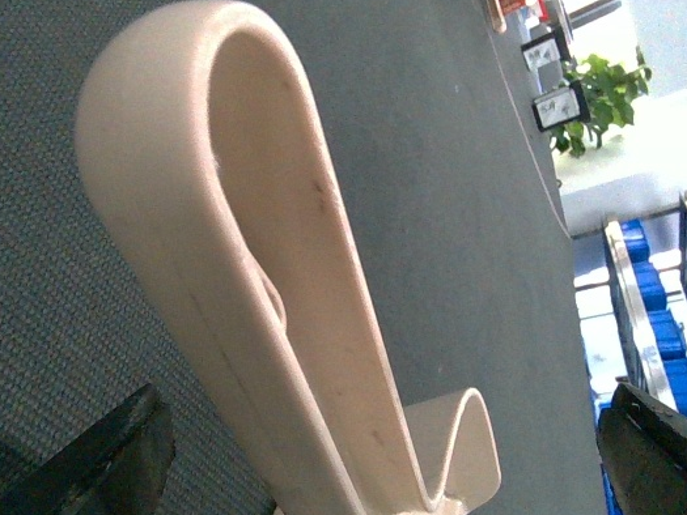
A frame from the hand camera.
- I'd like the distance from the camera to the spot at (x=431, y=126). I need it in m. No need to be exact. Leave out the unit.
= 0.50
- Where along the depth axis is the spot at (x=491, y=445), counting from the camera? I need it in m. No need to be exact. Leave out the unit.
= 0.24
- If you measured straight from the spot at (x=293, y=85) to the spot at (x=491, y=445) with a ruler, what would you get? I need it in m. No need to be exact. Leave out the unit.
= 0.22
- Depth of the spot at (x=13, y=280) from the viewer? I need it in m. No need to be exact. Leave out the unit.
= 0.12
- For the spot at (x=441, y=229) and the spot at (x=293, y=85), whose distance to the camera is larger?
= spot at (x=441, y=229)
